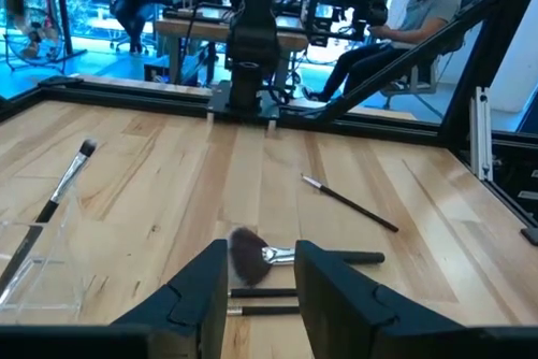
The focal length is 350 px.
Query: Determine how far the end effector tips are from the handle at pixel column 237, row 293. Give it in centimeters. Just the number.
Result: 18.7
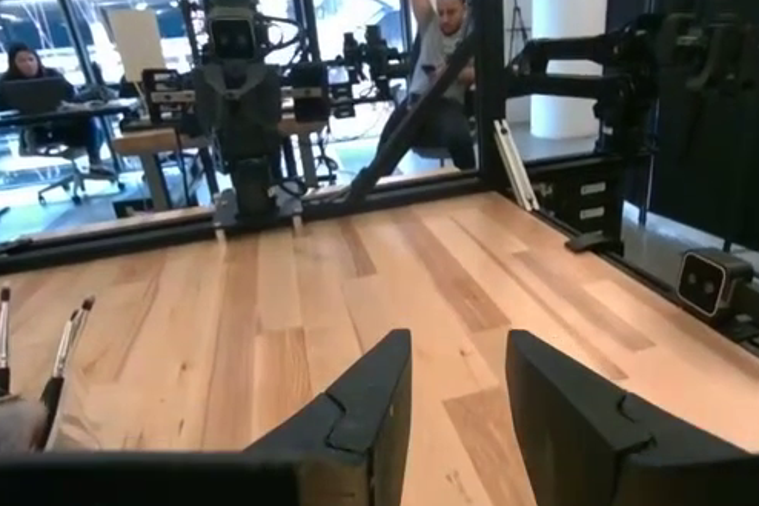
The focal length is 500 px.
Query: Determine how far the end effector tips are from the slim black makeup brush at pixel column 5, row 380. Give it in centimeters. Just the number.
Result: 33.6
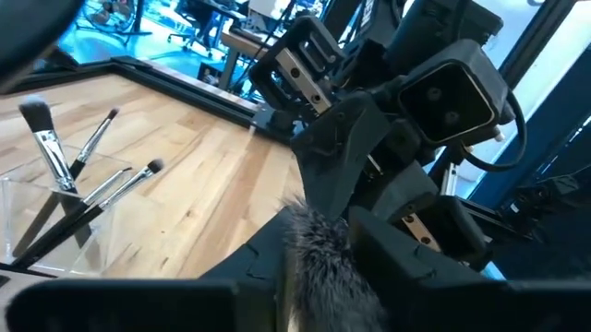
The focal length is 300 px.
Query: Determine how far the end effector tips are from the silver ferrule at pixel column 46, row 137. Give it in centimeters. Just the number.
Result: 23.1
